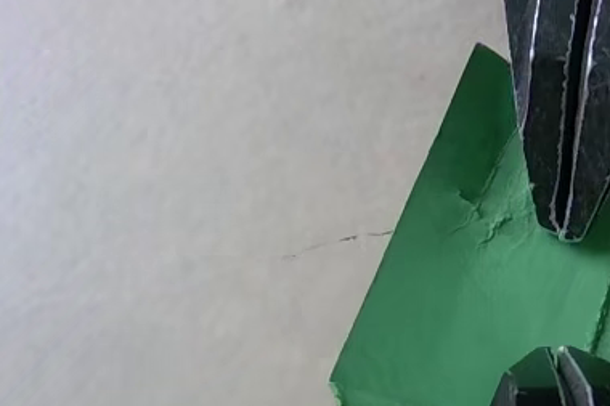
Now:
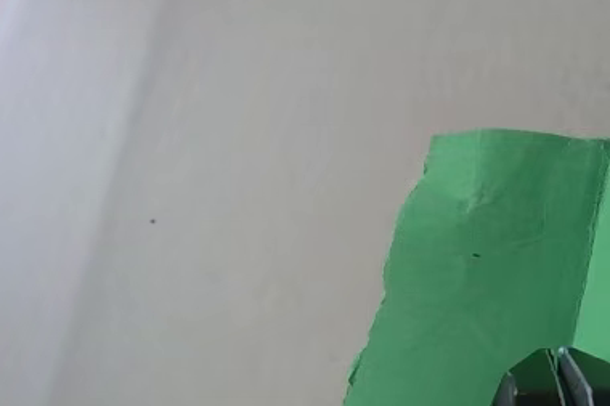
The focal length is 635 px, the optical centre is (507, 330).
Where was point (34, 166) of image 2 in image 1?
out of view
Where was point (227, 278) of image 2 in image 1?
out of view
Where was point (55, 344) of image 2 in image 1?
out of view
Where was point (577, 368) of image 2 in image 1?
on the gripper
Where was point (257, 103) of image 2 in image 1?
out of view
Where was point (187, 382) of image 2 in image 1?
out of view
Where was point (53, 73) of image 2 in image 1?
out of view
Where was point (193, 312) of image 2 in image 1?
out of view
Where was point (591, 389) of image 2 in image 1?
on the gripper
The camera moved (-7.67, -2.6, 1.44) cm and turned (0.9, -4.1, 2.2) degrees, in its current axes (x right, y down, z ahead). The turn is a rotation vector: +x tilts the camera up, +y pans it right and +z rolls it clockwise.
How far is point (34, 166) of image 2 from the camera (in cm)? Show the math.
Match in image 1: out of view, so can't triangulate
Estimated depth ≈ 15.1 cm
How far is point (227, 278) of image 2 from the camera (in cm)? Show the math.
Match in image 1: out of view, so can't triangulate
Estimated depth ≈ 13.0 cm
